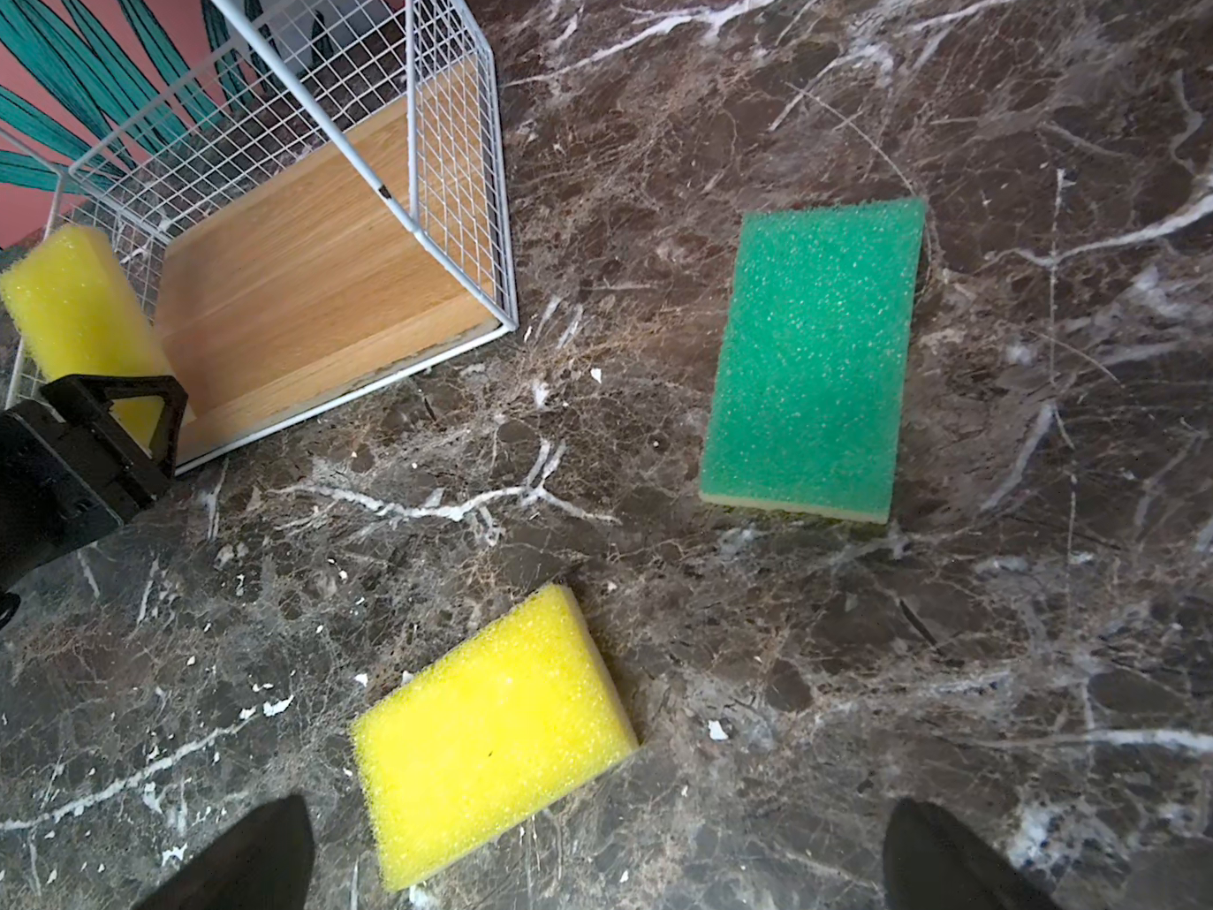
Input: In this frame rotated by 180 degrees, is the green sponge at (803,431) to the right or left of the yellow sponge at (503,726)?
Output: Left.
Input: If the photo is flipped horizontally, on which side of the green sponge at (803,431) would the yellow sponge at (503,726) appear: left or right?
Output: Right.
